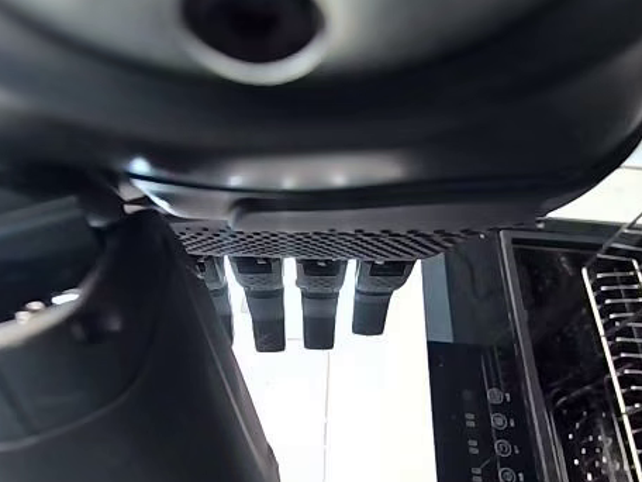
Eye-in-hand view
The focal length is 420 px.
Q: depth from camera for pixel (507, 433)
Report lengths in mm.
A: Depth: 350 mm.
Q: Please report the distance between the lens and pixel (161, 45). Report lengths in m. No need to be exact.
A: About 0.04 m.
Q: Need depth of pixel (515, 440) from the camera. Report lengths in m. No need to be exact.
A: About 0.35 m.
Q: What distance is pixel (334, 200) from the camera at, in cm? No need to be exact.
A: 6 cm, roughly.
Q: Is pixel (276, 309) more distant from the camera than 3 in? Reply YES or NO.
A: YES
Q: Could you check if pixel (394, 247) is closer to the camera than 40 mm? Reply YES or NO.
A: NO
